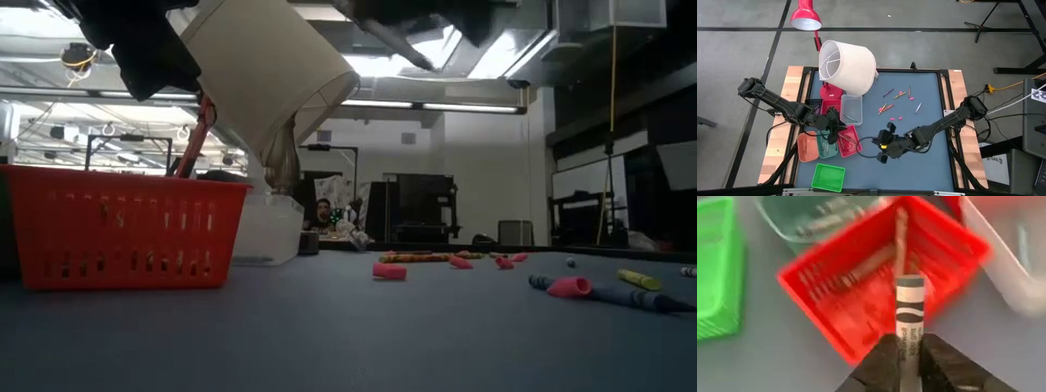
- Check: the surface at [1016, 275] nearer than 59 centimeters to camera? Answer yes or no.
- yes
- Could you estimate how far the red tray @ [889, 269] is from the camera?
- 34.4 centimeters
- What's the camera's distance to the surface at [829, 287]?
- 32.9 centimeters
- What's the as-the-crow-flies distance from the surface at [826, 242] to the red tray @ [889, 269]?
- 7.6 centimeters
